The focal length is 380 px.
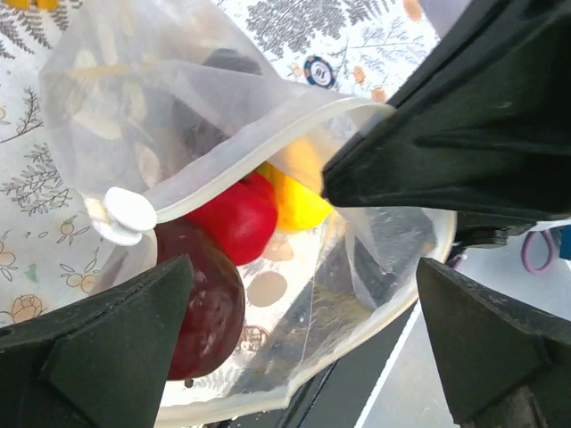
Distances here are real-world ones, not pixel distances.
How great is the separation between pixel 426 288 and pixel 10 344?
0.391 ft

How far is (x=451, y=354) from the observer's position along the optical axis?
0.112 m

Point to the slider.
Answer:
(128,214)

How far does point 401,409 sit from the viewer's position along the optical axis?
1.353 feet

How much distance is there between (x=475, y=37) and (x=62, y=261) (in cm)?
27.8

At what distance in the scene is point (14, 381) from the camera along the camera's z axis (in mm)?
63

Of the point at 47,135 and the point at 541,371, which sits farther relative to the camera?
the point at 47,135

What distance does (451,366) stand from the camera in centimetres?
11.1

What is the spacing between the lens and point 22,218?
0.866 feet

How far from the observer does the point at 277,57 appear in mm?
398

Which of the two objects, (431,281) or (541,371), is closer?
(541,371)

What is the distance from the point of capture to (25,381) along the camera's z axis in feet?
0.213

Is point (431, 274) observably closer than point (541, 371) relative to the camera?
No

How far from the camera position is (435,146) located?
0.391 feet

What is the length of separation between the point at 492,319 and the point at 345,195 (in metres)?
0.061

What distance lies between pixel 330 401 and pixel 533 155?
1.050ft

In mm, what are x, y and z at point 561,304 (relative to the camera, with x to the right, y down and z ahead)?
(492, 161, 647)

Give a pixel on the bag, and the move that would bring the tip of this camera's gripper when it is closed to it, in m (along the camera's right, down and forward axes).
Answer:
(302,321), offset (0.010, 0.083, 0.217)

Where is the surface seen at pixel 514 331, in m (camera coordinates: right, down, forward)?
(0.048, 0.025, 0.077)
